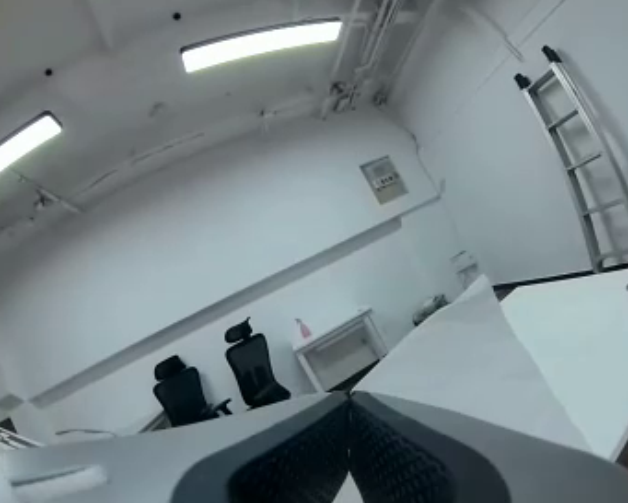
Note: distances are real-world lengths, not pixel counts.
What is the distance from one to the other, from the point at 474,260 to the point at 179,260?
10.410ft

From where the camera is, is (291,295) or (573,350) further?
(291,295)

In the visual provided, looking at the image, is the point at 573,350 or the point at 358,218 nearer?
the point at 573,350

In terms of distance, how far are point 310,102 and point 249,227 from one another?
57.11 inches

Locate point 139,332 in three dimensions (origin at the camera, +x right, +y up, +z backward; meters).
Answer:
(-1.680, -0.751, -2.438)

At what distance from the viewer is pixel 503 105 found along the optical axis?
1.894 metres

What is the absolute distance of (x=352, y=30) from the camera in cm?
220.8

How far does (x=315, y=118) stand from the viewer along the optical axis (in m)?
3.092

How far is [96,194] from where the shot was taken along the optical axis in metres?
2.529

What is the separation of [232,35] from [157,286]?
7.164 feet

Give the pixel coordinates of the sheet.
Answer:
(477, 352)

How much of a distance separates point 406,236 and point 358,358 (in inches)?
56.03

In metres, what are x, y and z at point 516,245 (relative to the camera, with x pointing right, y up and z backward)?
(1.999, 0.068, -2.338)

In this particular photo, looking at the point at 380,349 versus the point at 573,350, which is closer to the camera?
the point at 573,350

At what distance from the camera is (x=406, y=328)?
9.215 feet

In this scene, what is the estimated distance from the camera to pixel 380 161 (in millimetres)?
3082

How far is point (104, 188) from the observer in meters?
2.530

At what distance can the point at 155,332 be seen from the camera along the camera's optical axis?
8.064 feet
